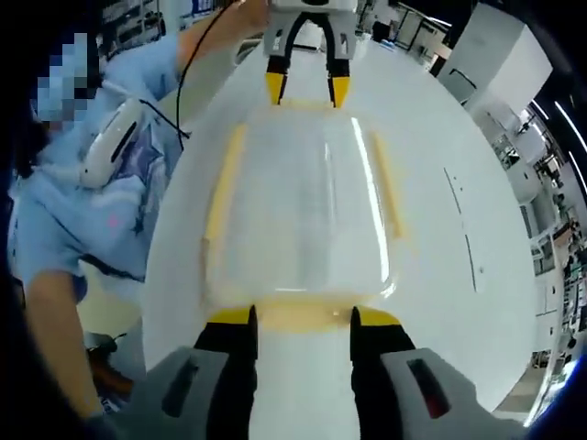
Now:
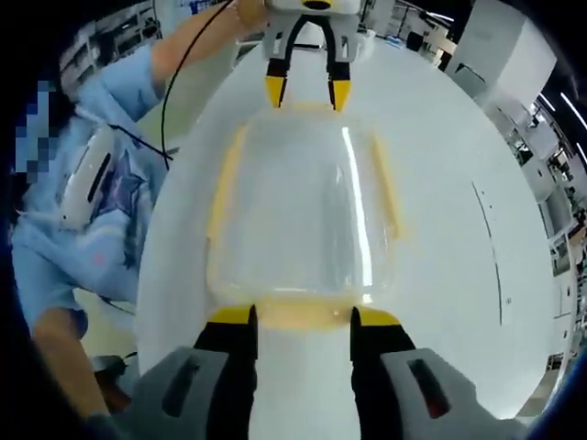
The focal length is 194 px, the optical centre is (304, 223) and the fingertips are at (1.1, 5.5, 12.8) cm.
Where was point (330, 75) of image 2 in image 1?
[330, 73]
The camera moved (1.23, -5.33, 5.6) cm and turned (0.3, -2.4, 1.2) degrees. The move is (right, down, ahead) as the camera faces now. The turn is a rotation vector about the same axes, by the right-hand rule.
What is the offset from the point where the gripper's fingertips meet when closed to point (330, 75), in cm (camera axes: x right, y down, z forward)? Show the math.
Same point in image 1: (330, 73)
Lens distortion: too large to triangulate
Estimated depth ≈ 16.5 cm
Right of the camera ≈ 2.8 cm
Down from the camera ≈ -16.2 cm
From the fingertips = (right, down, depth) − fingertips = (2.8, -16.2, 16.5) − (1.1, 5.5, 12.8) = (1.7, -21.7, 3.7) cm
Between the fingers? no
